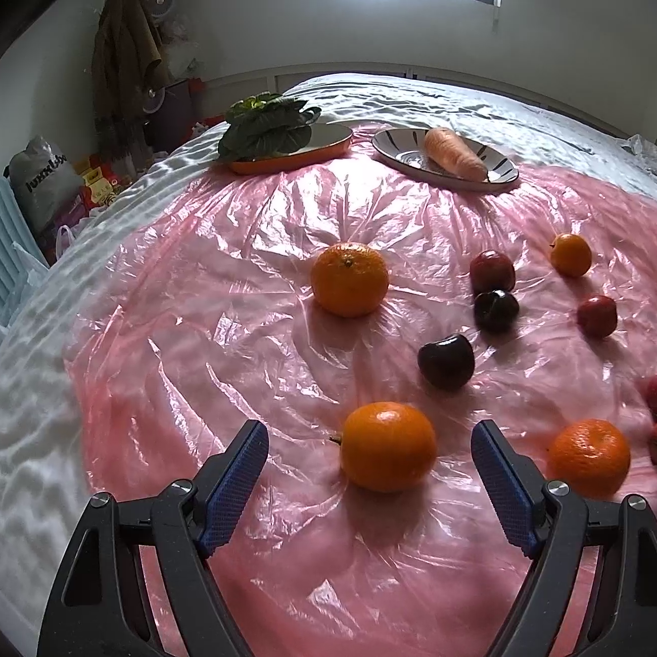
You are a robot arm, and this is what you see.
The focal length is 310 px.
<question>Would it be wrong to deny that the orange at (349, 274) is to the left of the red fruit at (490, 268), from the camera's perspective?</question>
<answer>yes</answer>
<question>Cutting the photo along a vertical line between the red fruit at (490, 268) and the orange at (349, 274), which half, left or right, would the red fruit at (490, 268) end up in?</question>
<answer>right</answer>
